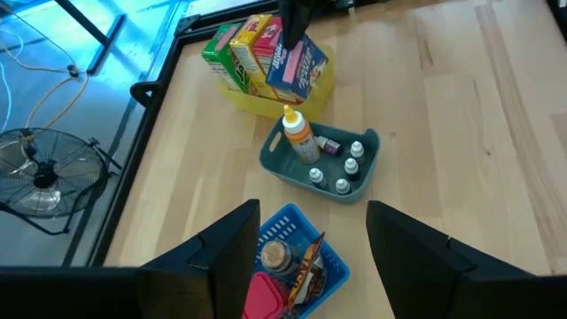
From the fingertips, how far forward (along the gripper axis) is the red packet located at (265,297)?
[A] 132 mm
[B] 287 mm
[A]
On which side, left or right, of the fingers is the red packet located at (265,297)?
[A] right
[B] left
[B]
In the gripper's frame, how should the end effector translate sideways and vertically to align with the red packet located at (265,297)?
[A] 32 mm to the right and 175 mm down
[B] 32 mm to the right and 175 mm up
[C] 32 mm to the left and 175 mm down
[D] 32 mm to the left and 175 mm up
[C]
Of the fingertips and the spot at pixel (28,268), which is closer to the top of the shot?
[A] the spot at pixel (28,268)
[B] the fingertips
[B]
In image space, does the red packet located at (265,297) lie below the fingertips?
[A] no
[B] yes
[B]
